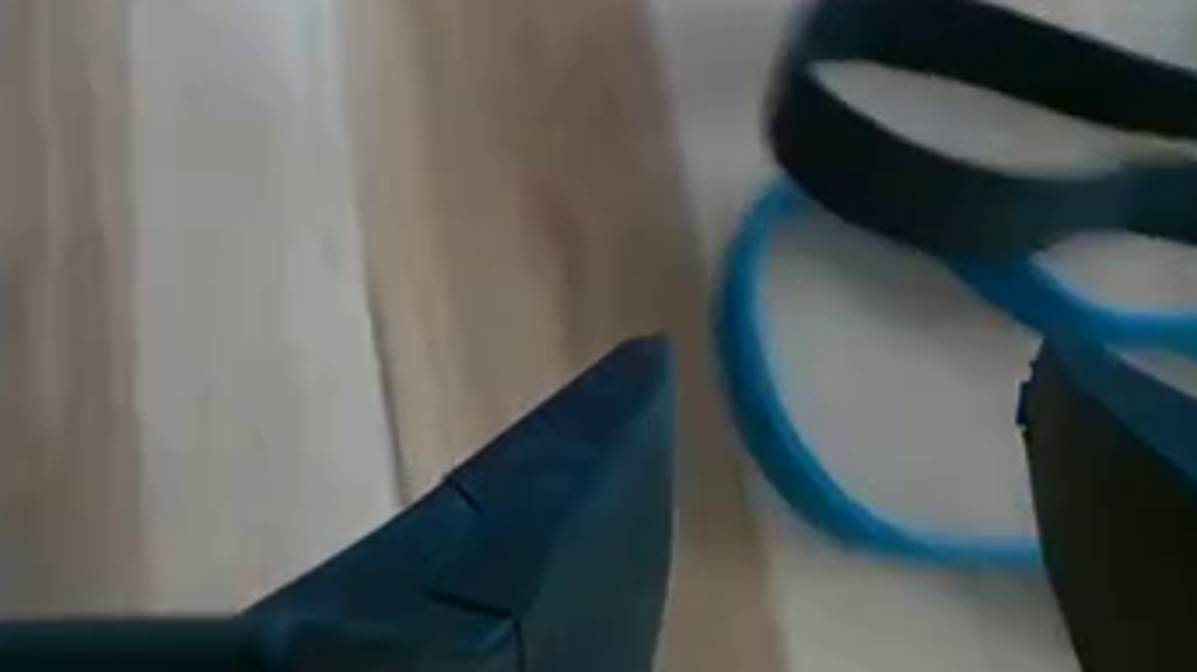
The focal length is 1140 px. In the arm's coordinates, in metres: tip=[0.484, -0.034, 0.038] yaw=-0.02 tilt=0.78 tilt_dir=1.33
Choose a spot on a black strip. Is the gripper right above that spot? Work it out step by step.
Black strip: pixel (964, 208)
Where the gripper would land: (774, 446)
Gap right in the picture ≈ 0.023 m
Gap up in the picture ≈ 0.029 m
Picture right, in the arm's axes = (cos(yaw), sin(yaw)) = (cos(-0.02), sin(-0.02)) = (1.000, -0.020)
Picture up, in the arm's axes = (-sin(yaw), cos(yaw)) = (0.020, 1.000)
Move = gap right × picture right + gap up × picture up = 0.023 × (1.000, -0.020) + 0.029 × (0.020, 1.000) = (0.024, 0.029) m
Target = tip + move = (0.484, -0.034) + (0.024, 0.029) = (0.508, -0.005) m
Distance to move = √(0.024² + 0.029²) = 0.038 m
Lined up (within 0.02 m)? 0.038 ≥ 0.02, so no
